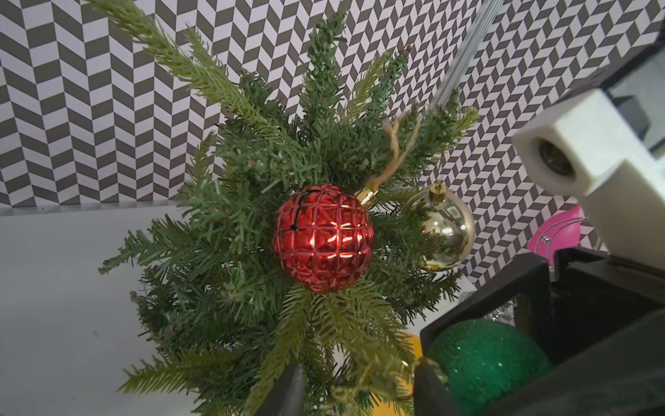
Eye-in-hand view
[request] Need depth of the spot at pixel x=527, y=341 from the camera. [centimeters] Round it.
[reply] 12
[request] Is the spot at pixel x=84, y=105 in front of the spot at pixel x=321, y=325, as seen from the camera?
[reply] No.
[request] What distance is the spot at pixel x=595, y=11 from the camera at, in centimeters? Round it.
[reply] 55
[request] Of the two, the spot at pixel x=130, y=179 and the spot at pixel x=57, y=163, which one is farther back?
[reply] spot at pixel x=130, y=179
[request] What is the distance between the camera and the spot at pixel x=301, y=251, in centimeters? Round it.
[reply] 14
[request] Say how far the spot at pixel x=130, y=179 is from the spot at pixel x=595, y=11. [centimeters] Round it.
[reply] 92
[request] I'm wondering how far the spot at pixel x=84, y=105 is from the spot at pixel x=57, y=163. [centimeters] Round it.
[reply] 10
